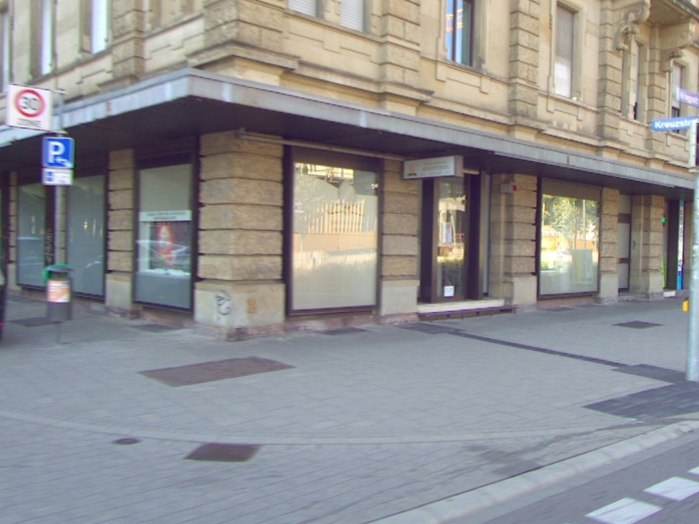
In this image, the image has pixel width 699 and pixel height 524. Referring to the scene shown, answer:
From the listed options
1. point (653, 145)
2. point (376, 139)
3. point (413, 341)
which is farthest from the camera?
point (653, 145)

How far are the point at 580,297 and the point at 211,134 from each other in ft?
35.9

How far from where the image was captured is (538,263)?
15.7 meters

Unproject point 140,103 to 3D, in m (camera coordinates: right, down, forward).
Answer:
(-2.66, -1.96, 8.61)

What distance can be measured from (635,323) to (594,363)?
5.03 meters

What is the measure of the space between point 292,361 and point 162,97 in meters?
3.55

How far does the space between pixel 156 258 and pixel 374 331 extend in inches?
165

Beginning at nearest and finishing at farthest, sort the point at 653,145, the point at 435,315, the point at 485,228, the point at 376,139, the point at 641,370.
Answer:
the point at 641,370 → the point at 376,139 → the point at 435,315 → the point at 485,228 → the point at 653,145

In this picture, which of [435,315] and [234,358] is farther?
[435,315]

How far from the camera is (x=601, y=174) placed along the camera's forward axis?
1563 centimetres

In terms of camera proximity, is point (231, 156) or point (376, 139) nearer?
point (231, 156)

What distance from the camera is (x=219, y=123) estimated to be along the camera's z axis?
1004 centimetres

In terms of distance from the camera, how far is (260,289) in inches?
411

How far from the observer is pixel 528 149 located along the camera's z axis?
40.2ft

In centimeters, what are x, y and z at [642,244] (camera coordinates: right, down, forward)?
(890, -51, 1980)

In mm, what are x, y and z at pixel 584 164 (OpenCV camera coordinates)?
(4902, -1957, 13615)

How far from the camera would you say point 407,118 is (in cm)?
1010

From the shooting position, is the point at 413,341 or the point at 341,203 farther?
the point at 341,203

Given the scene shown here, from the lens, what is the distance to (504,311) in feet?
47.1

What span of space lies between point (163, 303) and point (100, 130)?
292 centimetres

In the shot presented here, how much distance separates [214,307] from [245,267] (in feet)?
2.67

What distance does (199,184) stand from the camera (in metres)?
10.9

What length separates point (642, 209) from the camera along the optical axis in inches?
778
